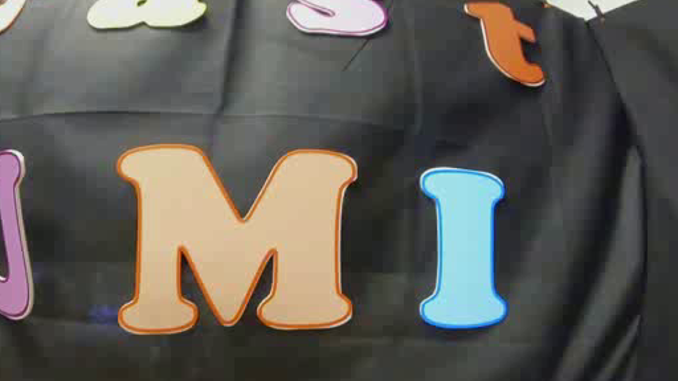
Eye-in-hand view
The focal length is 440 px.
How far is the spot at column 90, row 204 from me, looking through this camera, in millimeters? ~579 mm
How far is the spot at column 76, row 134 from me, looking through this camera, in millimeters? ~597 mm
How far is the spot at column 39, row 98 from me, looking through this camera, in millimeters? ~594 mm
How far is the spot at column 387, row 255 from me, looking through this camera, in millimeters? ~678 mm
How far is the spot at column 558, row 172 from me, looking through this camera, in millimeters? ~834 mm
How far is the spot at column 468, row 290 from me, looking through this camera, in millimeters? ~701 mm
